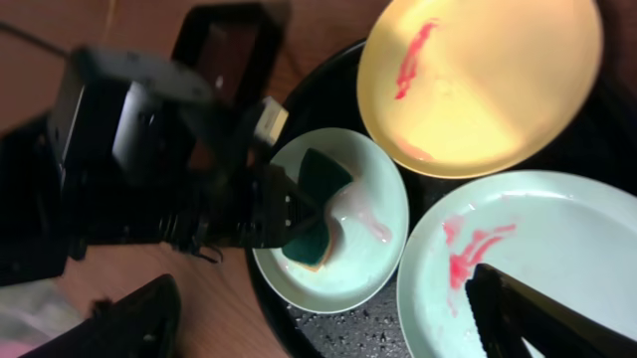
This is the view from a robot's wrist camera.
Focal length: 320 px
Q: What direction should the gripper shift laterally to get farther from the yellow plate @ 479,70?
a: left b: right
A: a
Q: The sponge doesn't move. Which way, right or left, does the yellow plate @ 479,70 need to travel in the image to reach it?
a: right b: left
A: b
Q: Which way does the sponge have to go in the picture to reach the yellow plate @ 479,70? Up or down?
a: up b: down
A: a
